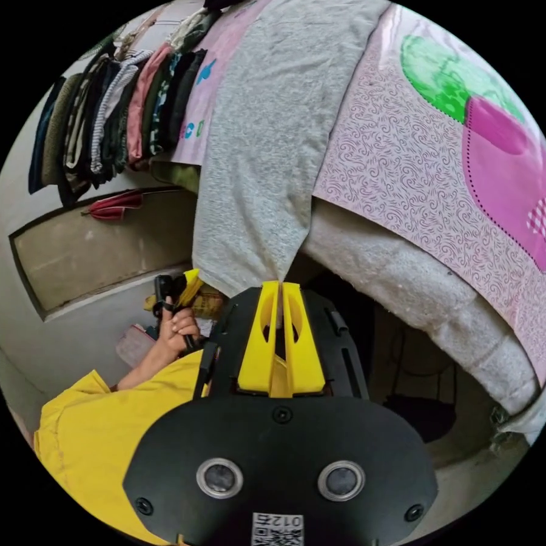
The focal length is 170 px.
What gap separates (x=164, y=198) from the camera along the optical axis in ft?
3.79

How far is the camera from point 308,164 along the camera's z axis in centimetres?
13.3

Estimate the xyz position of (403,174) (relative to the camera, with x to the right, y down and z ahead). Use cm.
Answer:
(9.3, -7.3, 9.0)

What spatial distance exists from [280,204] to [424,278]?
0.15 meters

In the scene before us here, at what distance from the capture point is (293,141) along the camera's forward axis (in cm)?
14.0

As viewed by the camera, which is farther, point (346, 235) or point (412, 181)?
point (346, 235)

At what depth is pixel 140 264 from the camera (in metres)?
1.33

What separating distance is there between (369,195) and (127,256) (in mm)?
1709

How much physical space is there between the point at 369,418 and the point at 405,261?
0.12 metres

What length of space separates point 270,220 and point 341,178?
87 millimetres

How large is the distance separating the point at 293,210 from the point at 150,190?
1355 millimetres

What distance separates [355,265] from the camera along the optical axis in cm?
14.1

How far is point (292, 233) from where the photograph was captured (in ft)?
0.56

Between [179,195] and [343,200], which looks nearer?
[343,200]

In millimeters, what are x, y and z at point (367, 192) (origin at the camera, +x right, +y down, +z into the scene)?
(70, -61, 109)

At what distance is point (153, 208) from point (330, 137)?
1.48 m

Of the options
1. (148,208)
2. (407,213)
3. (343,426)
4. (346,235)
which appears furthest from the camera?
(148,208)

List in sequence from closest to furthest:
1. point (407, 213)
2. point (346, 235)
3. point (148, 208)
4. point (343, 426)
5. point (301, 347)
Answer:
1. point (343, 426)
2. point (301, 347)
3. point (407, 213)
4. point (346, 235)
5. point (148, 208)

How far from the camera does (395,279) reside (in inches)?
4.63

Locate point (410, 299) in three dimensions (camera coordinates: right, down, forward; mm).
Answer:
(114, 21, 113)

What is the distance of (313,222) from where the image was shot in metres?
0.16

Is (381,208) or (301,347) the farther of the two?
(381,208)

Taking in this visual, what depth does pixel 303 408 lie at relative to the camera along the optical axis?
0.04 meters
